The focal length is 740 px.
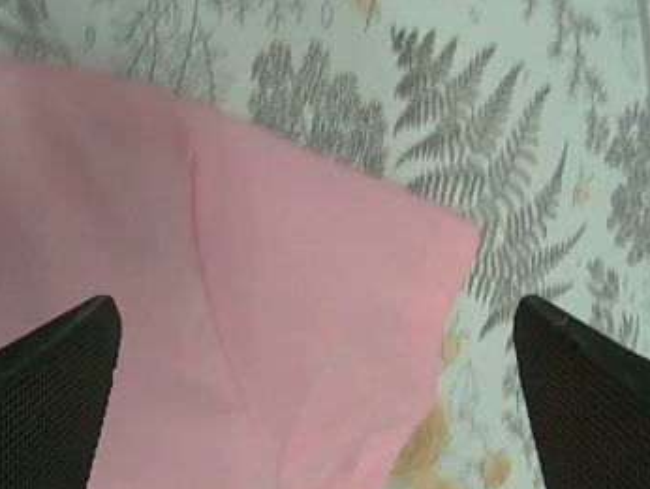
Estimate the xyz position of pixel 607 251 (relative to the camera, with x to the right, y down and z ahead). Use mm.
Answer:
(139, 3, 364)

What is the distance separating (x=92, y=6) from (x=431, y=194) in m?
0.148

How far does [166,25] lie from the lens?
0.758 ft

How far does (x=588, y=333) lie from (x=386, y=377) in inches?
7.46

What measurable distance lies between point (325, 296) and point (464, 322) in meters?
0.074

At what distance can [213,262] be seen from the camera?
0.255 metres

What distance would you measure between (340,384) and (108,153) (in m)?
0.128

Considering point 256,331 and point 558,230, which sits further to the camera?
point 558,230

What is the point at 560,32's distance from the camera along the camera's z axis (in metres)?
0.321

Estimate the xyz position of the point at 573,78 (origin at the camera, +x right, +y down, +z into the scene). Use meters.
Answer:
(0.112, -0.075, 0.330)

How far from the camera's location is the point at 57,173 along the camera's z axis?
22.2cm

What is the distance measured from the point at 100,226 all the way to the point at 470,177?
15.4 cm

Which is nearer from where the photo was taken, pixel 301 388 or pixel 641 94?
pixel 301 388

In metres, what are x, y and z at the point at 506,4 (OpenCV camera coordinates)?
(0.075, -0.099, 0.302)

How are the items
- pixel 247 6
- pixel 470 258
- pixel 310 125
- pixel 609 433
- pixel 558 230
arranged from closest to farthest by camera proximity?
pixel 609 433 < pixel 247 6 < pixel 310 125 < pixel 470 258 < pixel 558 230

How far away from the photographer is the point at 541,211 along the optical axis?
335 mm

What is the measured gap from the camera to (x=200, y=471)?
26.8 centimetres

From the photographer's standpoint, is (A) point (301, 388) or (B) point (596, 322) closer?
(A) point (301, 388)

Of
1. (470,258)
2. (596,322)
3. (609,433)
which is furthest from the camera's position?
(596,322)

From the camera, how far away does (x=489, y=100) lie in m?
0.307

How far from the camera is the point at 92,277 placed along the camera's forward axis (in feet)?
0.768

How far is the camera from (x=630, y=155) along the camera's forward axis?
360mm

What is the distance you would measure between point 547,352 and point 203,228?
14.8cm
